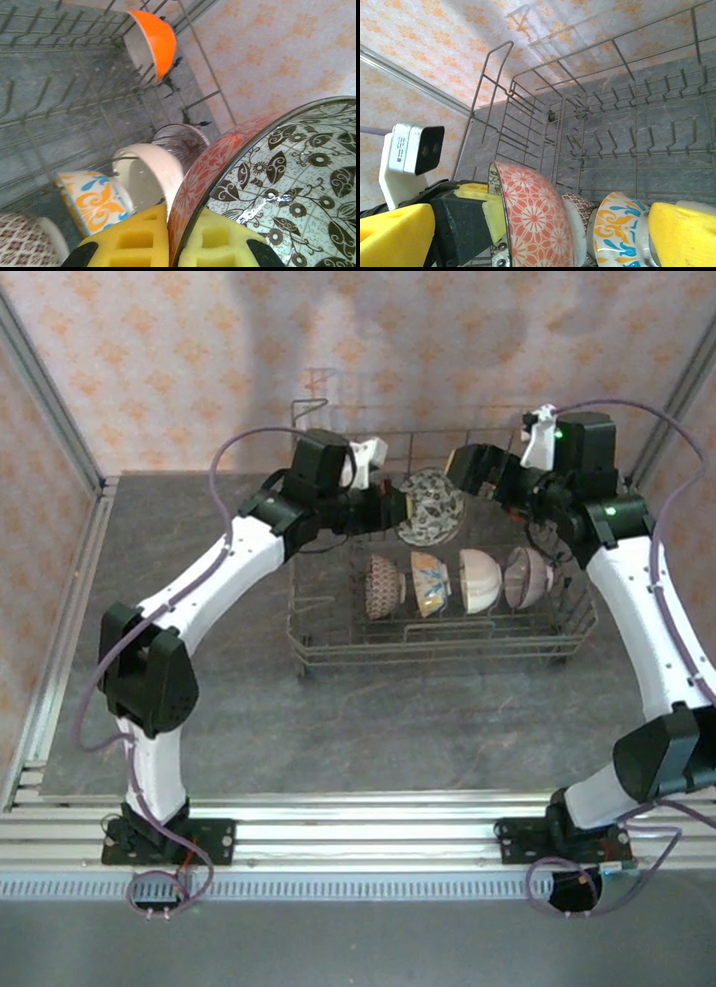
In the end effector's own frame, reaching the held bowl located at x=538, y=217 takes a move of 2 mm left, 54 mm down and 47 mm forward.
